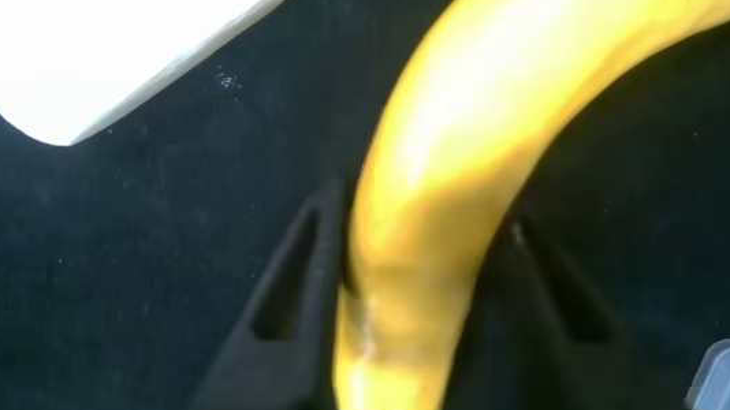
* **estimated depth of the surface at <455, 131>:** 3.5 inches
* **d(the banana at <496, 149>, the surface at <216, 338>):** 4.3 inches
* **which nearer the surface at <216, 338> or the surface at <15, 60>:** The surface at <15, 60>
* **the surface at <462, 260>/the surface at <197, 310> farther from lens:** The surface at <197, 310>
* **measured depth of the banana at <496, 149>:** 3.6 inches
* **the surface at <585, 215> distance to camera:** 4.6 inches
